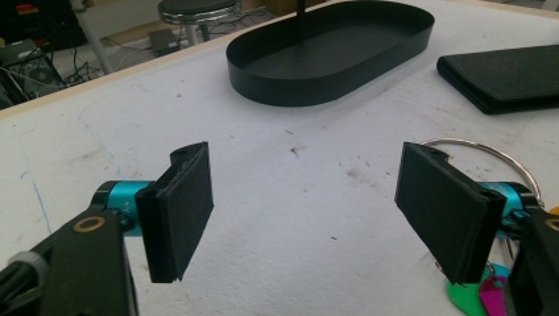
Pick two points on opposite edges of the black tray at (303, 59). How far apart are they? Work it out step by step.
Actual size ≈ 24.3 cm
Opposite edges: (229, 61), (426, 45)
Size in pixels = √((426 - 229)² + (61 - 45)²) = 198 px
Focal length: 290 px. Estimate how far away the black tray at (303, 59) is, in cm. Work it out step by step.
Distance from the camera = focal length · actual size / size in pixels = 290 · 24.3 / 198 = 35.6 cm
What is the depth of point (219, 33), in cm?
220.6
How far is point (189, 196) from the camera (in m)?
0.084
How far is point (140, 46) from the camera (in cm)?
211.6
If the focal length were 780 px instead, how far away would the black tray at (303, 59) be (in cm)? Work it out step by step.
Distance from the camera = focal length · actual size / size in pixels = 780 · 24.3 / 198 = 95.7 cm
